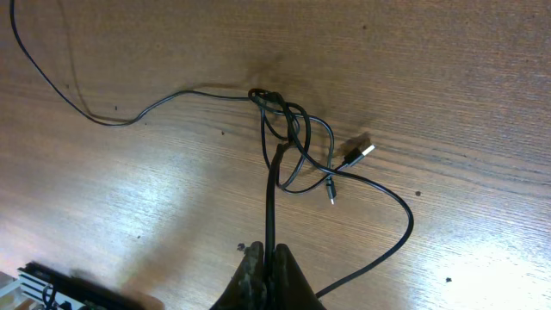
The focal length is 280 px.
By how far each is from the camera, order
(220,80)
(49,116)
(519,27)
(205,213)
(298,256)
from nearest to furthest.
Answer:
(519,27)
(220,80)
(298,256)
(205,213)
(49,116)

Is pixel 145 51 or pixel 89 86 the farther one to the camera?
pixel 89 86

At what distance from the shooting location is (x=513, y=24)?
0.206 m

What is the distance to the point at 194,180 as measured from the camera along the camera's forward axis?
345 millimetres

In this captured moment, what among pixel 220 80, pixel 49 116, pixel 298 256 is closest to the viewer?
pixel 220 80

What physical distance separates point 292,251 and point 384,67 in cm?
21.8

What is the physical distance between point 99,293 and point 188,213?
0.917 ft

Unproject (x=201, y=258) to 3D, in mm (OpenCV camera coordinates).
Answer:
(-96, 141, 375)

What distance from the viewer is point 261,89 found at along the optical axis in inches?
11.17

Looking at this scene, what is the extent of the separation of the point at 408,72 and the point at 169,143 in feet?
0.893

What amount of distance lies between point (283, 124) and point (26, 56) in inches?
15.39

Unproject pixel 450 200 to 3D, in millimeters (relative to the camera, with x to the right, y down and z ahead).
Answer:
(161, 41, 251)

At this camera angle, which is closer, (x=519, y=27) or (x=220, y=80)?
(x=519, y=27)

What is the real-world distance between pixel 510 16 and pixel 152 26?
331 mm

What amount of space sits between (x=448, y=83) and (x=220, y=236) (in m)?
0.295

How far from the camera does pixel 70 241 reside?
0.472 m

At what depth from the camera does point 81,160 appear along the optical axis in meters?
0.409

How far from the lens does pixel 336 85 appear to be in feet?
0.853

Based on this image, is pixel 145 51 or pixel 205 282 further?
pixel 205 282

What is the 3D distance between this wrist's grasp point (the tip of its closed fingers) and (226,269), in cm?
30.0

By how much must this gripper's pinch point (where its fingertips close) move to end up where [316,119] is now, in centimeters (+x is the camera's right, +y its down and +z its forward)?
(4.2, -6.9, 17.6)

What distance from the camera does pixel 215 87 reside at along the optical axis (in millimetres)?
303

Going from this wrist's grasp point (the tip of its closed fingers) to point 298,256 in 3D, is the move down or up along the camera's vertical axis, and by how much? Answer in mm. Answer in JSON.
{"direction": "down", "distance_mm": 83}

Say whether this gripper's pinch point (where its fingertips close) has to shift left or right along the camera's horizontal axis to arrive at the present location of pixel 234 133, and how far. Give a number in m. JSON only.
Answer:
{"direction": "left", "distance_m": 0.042}

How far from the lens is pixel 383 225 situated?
0.278m

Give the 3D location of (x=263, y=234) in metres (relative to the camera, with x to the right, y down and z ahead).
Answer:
(-0.012, 0.095, 0.332)

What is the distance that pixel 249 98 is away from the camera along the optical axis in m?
0.292
